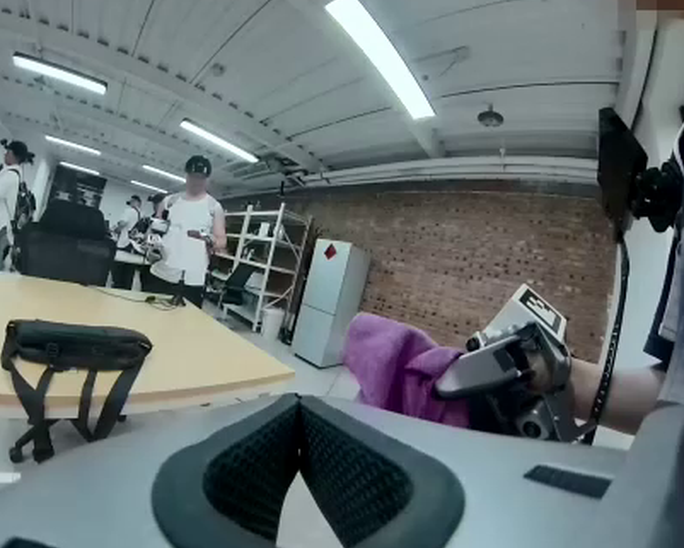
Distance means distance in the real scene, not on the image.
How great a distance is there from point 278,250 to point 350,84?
276.3 cm

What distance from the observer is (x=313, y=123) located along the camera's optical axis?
2997 mm

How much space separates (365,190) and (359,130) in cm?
90.8

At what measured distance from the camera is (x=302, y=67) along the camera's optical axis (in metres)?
2.01

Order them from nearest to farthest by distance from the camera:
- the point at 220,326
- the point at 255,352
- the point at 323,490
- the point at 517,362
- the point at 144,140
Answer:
the point at 323,490 < the point at 517,362 < the point at 255,352 < the point at 220,326 < the point at 144,140

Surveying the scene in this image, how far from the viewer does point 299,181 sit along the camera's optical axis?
4095mm

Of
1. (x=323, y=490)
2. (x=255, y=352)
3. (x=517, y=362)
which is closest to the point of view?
(x=323, y=490)

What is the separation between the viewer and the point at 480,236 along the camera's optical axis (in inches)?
107.05

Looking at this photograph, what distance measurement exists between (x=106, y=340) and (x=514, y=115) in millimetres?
3144

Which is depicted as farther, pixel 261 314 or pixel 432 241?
pixel 261 314

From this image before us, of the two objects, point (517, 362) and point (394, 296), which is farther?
point (394, 296)

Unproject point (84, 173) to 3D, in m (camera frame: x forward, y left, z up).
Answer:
(3.657, 5.469, 2.252)

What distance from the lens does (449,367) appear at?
0.622 ft

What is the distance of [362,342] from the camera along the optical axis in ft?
0.63

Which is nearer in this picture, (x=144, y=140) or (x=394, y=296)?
(x=394, y=296)

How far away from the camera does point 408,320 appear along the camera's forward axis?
300.8 centimetres

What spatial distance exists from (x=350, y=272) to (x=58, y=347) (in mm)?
2798

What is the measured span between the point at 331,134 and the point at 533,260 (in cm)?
276.3

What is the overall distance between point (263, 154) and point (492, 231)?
11.502ft

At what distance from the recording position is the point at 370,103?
2420mm

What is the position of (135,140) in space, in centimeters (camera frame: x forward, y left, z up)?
(368.7, 393.6, 267.6)

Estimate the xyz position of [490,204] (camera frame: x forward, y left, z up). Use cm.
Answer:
(270.7, -166.8, 76.3)

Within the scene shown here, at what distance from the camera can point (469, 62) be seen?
1.61 metres
